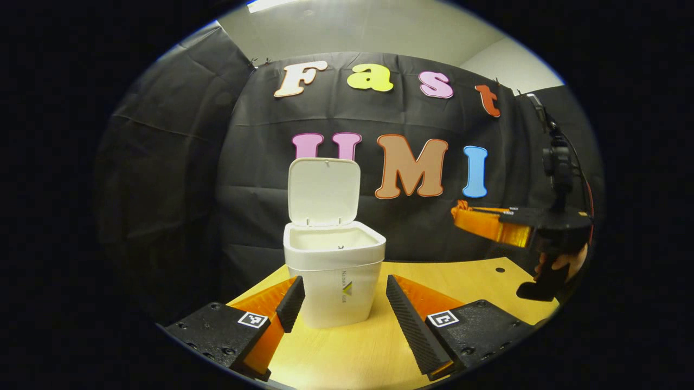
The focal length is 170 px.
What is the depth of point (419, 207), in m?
0.699
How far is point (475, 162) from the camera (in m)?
0.608
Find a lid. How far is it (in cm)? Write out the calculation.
Location: (323, 177)
Edges: (288, 191), (359, 191)
Size in the image = 359 - 288 = 71 px
Actual size ≈ 18.6 cm
Depth = focal length × actual size / size in the image = 170 × 18.6 / 71 = 44.5 cm
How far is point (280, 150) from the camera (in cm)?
73.2
